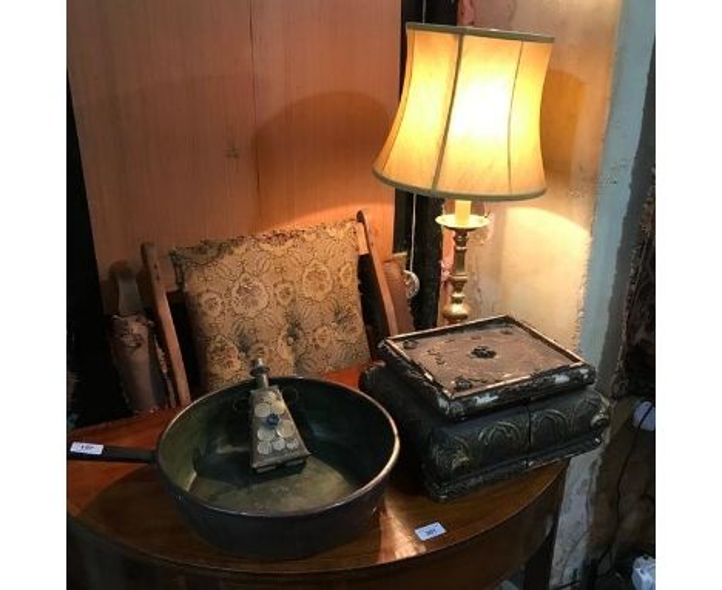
**Length of the box lid?**
It measures roughly 0.37 m.

**Length of the distressed painted box?**
It measures roughly 0.42 m.

**the floral pattern cushion @ x=275, y=303 how wide**
I'd estimate 0.35 m.

**What's farther from the viewpoint: the table lamp or the floral pattern cushion @ x=275, y=303?**
It would be the floral pattern cushion.

**Could you work out the distance between the box lid @ x=483, y=365 and the distressed painted box @ x=489, y=403?**
About 0.11 m.

